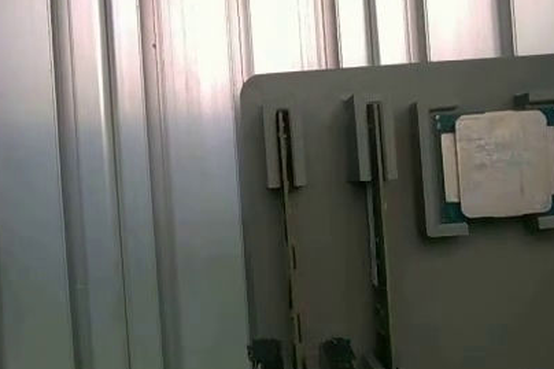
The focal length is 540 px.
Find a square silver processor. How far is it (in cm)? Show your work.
Pixel: (502, 173)
Edge pixels: (497, 111), (504, 215)
Size in pixels = sqrt((504 - 497)^2 + (215 - 111)^2) = 104 px
Physical size ≈ 4.3 cm
Distance = focal length * physical size / size in pixels = 540 * 4.3 / 104 = 22.3 cm
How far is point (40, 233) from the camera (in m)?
0.241
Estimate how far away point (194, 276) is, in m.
0.241
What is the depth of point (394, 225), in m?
0.235
